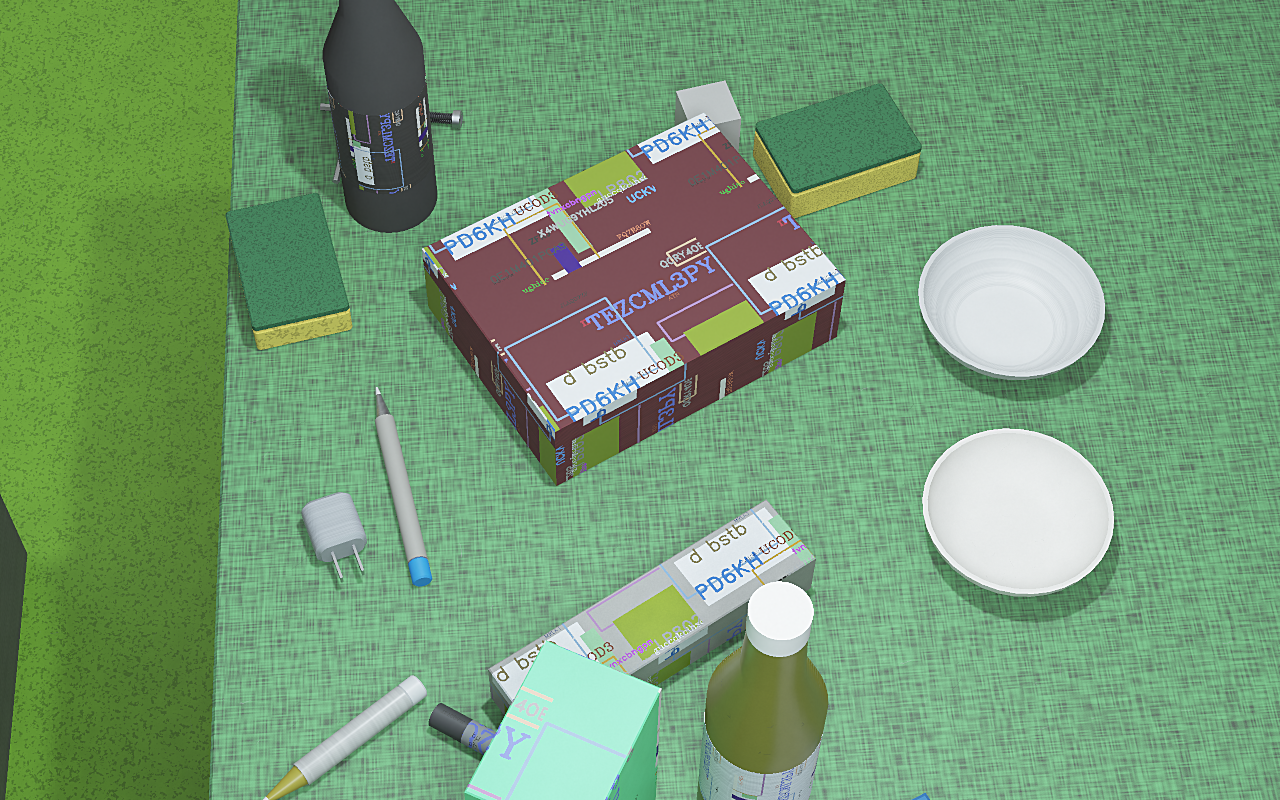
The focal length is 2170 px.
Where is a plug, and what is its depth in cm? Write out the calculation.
Pixel: (334, 528)
Edges: (313, 546), (362, 528)
Span in pixels = √((362 - 313)² + (546 - 528)²) = 52 px
Real span ≈ 3.0 cm
Depth = focal length × real span / span in pixels = 2170 × 3.0 / 52 = 125.2 cm
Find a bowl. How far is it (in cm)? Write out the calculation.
Pixel: (1017, 512)
Edges: (923, 513), (1112, 513)
Span in pixels = 1112 - 923 = 189 px
Real span ≈ 10.9 cm
Depth = focal length × real span / span in pixels = 2170 × 10.9 / 189 = 125.1 cm
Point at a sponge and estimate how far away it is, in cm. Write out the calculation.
Pixel: (836, 150)
Edges: (764, 174), (908, 126)
Span in pixels = √((908 - 764)² + (174 - 126)²) = 152 px
Real span ≈ 9.9 cm
Depth = focal length × real span / span in pixels = 2170 × 9.9 / 152 = 141.3 cm
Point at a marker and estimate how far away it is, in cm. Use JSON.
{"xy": [402, 494], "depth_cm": 127.6}
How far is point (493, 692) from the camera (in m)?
1.206
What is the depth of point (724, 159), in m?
1.353
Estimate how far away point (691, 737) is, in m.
1.207
